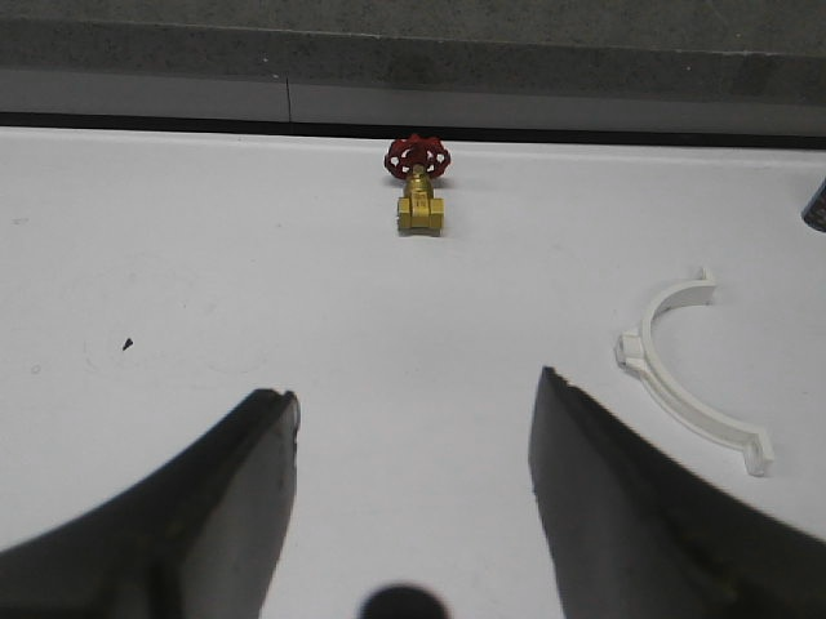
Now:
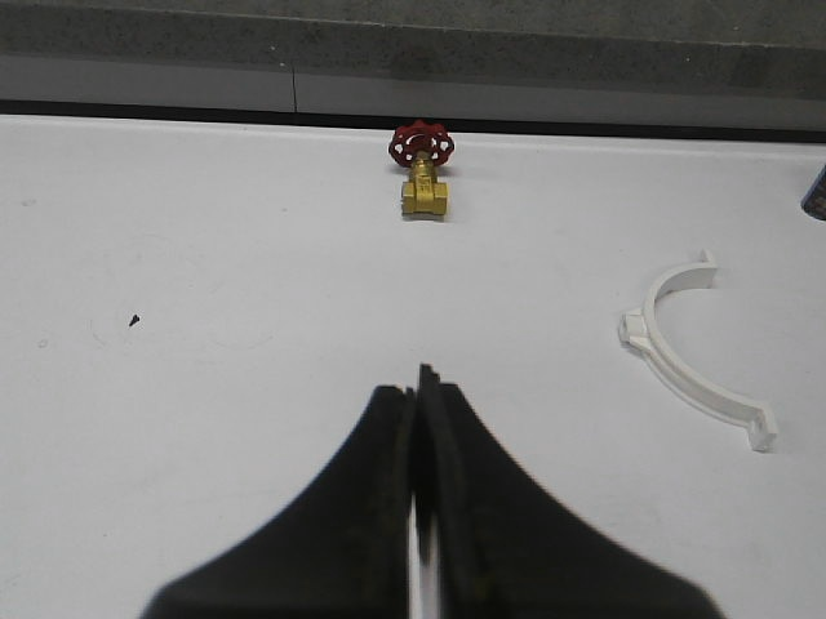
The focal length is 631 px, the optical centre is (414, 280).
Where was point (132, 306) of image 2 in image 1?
[125, 329]
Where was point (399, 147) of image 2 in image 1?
[395, 160]
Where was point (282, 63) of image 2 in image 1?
[275, 74]
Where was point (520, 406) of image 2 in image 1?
[516, 432]
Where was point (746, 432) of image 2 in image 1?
[742, 456]
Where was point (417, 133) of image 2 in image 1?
[413, 147]
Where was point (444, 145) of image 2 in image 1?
[440, 157]
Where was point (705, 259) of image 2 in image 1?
[703, 277]
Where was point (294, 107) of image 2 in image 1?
[289, 117]
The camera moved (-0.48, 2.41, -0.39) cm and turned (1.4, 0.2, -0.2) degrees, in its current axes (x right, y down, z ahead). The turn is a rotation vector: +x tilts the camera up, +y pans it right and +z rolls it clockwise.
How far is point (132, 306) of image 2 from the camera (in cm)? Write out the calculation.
Match in image 1: (125, 329)
Lens distortion: small
Corrected for the turn = (125, 329) rotated by (-1.4, -0.2, 0.2) degrees = (121, 344)
Shift in y = 344 − 306 = 38 px
Pixels from centre = 344 − 280 = 64 px
Depth = (focal length × move down − pixels from centre × move ahead) ÷ shift = (631 × 2.41 − 64 × (-0.39)) ÷ 38 = (1520.71 − (-24.96)) ÷ 38 = 1545.67 ÷ 38 = 40.7 cm
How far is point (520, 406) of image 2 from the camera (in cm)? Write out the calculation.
Match in image 1: (516, 432)
Lens distortion: small
Corrected for the turn = (516, 432) rotated by (-1.4, -0.2, 0.2) degrees = (514, 449)
Shift in y = 449 − 406 = 43 px
Pixels from centre = 449 − 280 = 169 px
Depth = (focal length × move down − pixels from centre × move ahead) ÷ shift = (631 × 2.41 − 169 × (-0.39)) ÷ 43 = (1520.71 − (-65.91)) ÷ 43 = 1586.62 ÷ 43 = 36.9 cm
